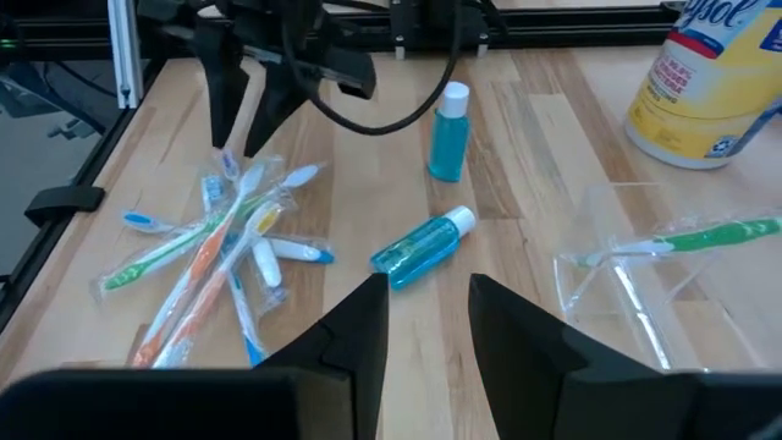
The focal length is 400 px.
(1) If I nudge the toothbrush at (737, 232) closer to the white cap at (457, 91), which way does it travel in the photo, right or left?
Solution: Left.
(2) With left and right reversed by mistake, which of the white cap at (457, 91) or the toothbrush at (737, 232) would be picked as 'the one on the left'?
Solution: The toothbrush.
(3) Under the convention that brightness falls off with distance from the lens in a depth image, which object shows up more dimly, the toothbrush at (737, 232) or the white cap at (457, 91)?
Solution: The white cap.
(4) Scanning the photo from top to bottom, do you reach the toothbrush at (737, 232) before the white cap at (457, 91)?
Solution: No.
(5) Does the toothbrush at (737, 232) miss out on being the less distant of it and the white cap at (457, 91) from the lens?
Solution: No.
